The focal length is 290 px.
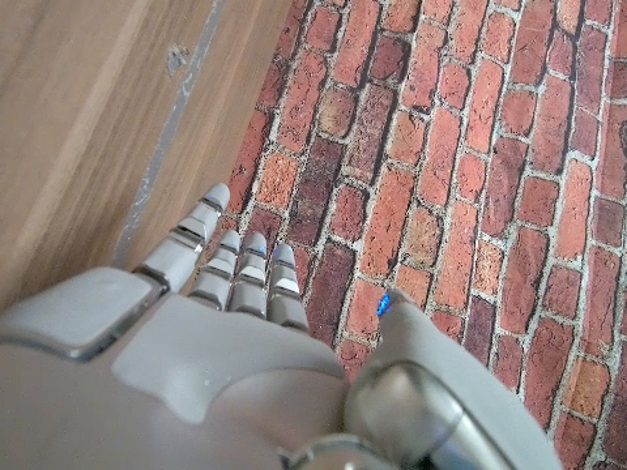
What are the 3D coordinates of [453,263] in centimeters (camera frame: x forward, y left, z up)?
(54.4, -24.1, -4.7)

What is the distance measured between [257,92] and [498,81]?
0.473 m

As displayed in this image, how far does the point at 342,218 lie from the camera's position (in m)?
0.517

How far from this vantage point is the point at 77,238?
0.138 m

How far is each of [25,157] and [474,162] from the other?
0.646 meters

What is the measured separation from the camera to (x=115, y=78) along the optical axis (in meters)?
0.136

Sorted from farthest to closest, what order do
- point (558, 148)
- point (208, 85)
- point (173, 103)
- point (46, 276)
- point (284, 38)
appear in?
1. point (558, 148)
2. point (284, 38)
3. point (208, 85)
4. point (173, 103)
5. point (46, 276)

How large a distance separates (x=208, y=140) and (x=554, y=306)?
635mm

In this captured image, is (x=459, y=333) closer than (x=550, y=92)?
Yes

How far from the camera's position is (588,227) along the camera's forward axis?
606mm

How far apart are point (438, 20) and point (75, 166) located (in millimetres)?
701

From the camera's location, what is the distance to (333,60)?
0.565 meters

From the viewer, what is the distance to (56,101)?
0.348ft

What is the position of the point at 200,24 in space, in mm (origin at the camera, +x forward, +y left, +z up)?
(213, 85, 145)

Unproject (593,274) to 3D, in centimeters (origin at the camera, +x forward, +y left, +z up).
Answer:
(59.1, -49.6, -6.8)

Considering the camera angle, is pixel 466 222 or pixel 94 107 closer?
pixel 94 107

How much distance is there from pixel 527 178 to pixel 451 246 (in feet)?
0.670

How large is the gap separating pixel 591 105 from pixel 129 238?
0.845 meters

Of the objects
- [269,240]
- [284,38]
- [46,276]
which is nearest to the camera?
[46,276]

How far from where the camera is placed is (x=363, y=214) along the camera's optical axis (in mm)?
526

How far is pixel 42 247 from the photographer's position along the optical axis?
0.117m

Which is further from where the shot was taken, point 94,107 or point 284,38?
point 284,38

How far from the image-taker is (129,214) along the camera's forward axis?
0.610 ft
